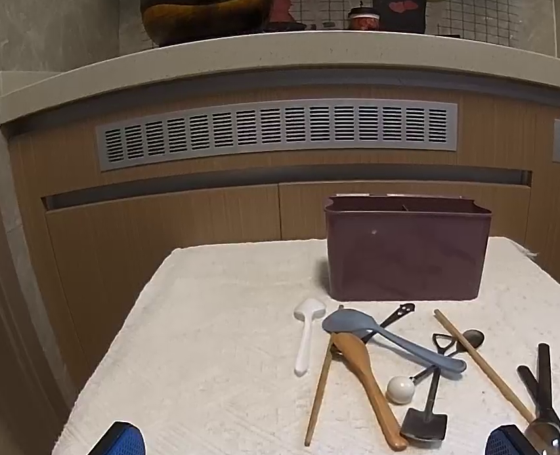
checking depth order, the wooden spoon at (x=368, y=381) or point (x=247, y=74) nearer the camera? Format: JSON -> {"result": "wooden spoon at (x=368, y=381)"}
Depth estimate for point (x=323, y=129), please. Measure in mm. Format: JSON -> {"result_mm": 623}
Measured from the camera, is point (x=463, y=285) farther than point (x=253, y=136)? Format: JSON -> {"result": false}
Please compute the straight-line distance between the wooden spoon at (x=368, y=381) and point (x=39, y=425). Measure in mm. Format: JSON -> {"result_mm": 763}
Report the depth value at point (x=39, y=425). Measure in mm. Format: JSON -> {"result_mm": 681}
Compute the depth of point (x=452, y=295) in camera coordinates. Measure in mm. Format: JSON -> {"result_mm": 432}
